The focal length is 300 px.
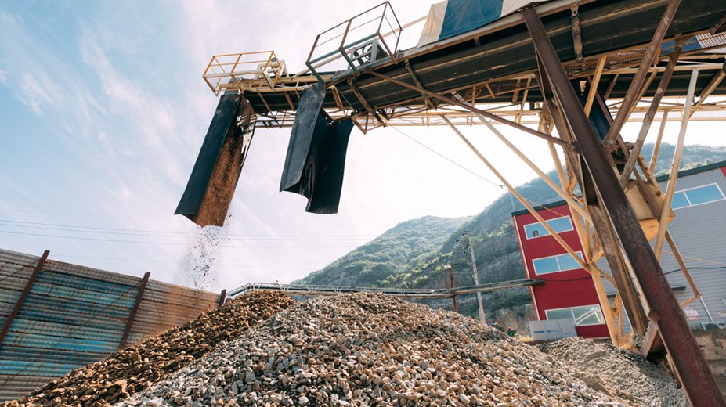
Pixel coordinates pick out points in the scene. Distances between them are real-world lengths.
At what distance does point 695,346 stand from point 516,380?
76.2 inches

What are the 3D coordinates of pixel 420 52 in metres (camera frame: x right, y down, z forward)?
(1.35, -3.59, 7.12)

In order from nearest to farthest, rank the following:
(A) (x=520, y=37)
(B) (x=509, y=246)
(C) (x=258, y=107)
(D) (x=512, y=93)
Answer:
(A) (x=520, y=37)
(D) (x=512, y=93)
(C) (x=258, y=107)
(B) (x=509, y=246)

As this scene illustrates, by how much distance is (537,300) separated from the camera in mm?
22314

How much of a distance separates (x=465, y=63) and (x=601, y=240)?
482cm

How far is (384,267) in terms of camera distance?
71350 millimetres

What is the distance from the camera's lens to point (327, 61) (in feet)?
26.5

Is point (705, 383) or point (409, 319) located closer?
point (705, 383)

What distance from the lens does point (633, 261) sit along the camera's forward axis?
12.8 feet

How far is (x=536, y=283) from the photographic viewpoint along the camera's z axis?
22.0 m

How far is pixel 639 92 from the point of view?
6.95m

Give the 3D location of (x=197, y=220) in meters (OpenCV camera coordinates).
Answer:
(-5.04, 0.51, 8.94)

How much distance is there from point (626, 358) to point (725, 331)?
24.2ft

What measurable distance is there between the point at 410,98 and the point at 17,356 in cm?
1127

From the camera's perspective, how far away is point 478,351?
4.79 meters

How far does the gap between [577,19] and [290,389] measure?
7870mm

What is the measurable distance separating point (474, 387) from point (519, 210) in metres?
24.9

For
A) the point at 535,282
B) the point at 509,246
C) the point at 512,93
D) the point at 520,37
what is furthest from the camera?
the point at 509,246

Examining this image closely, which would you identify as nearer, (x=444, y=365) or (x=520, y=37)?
(x=444, y=365)

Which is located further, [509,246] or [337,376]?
[509,246]

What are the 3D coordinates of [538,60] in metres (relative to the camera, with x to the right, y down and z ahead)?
(3.66, -2.99, 6.36)

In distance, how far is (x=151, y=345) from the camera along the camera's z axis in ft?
17.7

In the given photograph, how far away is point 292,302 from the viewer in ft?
23.0
